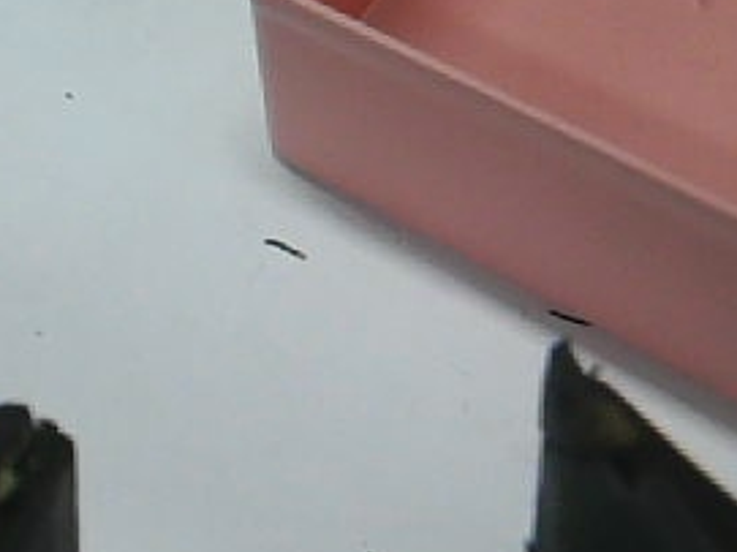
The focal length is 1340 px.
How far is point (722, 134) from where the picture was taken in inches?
19.55

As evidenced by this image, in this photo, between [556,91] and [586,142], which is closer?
[586,142]

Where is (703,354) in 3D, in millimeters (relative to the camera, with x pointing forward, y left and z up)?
(430, -103, -23)

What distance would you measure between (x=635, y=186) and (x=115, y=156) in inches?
7.56

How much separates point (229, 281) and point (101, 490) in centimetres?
8.2

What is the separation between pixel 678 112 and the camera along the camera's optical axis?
0.499 metres

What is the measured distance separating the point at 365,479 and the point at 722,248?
0.129 metres

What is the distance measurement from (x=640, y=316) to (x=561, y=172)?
0.224 feet

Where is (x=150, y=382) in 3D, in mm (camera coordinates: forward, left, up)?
(431, 70, -34)

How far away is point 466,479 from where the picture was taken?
426 mm

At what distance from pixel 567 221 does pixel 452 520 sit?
0.318ft

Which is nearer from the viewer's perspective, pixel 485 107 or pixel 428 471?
pixel 485 107

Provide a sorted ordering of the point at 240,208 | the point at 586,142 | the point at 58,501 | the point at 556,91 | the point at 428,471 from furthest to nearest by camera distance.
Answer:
the point at 556,91, the point at 240,208, the point at 428,471, the point at 586,142, the point at 58,501

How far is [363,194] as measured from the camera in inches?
18.28

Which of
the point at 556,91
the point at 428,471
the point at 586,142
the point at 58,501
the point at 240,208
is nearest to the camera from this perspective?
the point at 58,501

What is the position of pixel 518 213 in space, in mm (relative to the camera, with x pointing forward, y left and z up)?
(419, -46, 20)

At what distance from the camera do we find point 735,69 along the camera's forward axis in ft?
1.682

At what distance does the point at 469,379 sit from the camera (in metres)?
0.443

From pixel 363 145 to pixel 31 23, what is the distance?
0.502 feet

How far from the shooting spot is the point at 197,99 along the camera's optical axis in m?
0.488

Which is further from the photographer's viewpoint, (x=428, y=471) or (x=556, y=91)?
(x=556, y=91)

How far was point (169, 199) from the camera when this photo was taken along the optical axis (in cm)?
46.6

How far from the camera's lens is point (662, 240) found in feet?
1.274
